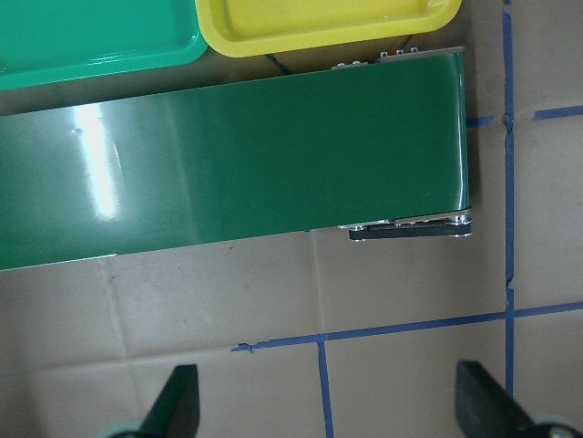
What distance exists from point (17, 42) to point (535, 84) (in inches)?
22.13

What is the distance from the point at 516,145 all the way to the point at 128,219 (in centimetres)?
43.2

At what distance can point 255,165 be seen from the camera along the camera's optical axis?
1.342 ft

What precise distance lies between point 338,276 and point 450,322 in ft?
0.511

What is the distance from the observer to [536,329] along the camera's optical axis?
1.754 feet

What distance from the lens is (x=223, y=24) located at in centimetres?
43.3

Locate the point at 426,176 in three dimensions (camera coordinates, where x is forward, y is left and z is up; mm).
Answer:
(415, -128, 39)

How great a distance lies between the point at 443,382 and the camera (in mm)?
548

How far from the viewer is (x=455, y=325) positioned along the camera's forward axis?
0.530 metres

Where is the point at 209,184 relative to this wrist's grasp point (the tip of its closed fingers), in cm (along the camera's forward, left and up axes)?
(25.2, 9.6, 9.1)

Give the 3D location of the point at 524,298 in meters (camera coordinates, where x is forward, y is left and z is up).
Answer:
(0.524, -0.284, -0.103)

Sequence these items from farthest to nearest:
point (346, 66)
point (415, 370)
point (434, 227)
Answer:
point (415, 370) → point (434, 227) → point (346, 66)

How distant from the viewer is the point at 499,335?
0.534 meters

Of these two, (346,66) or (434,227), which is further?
(434,227)

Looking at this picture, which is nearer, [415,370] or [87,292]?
[87,292]

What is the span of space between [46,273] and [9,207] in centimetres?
12.2

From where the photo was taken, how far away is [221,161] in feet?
1.337

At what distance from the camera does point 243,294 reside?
1.691 ft

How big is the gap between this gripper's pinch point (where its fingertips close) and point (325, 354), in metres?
0.394

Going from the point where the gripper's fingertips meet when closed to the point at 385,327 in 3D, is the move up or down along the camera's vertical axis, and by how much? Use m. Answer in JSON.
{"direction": "down", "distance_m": 0.079}

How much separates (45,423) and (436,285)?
0.540 metres

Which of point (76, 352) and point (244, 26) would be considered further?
point (76, 352)

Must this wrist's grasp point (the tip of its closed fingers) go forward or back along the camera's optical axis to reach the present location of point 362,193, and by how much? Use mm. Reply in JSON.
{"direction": "forward", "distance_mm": 257}

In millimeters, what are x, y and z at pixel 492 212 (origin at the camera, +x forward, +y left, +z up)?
(499, -232, 5)

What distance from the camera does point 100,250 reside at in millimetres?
424

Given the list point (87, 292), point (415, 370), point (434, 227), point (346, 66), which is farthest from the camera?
point (415, 370)

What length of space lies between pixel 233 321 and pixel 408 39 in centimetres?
38.3
